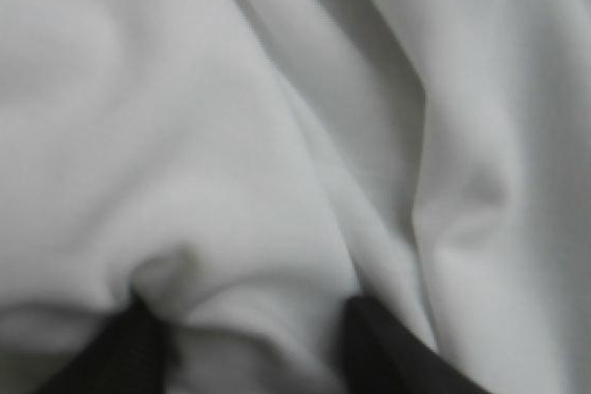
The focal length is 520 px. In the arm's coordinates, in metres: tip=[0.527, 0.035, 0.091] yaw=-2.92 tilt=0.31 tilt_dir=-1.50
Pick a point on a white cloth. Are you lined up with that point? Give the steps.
White cloth: at (251, 149)
Going straight down, the gripper lands at: (257, 336)
Error right in the image ≈ 0.000 m
Error up in the image ≈ 0.043 m
Image right, in the arm's axes = (cos(yaw), sin(yaw)) = (cos(-2.92), sin(-2.92)) = (-0.976, -0.220)
Image up, in the arm's axes = (-sin(yaw), cos(yaw)) = (0.220, -0.976)
Move = error right × image right + error up × image up = 0.000 × (-0.976, -0.220) + 0.043 × (0.220, -0.976) = (0.009, -0.042) m
New position = tip + move = (0.527, 0.035) + (0.009, -0.042) = (0.536, -0.007) m
Distance to move = √(0.009² + (-0.042)²) = 0.043 m
Lined up (within 0.02 m)? 0.043 ≥ 0.02, so no
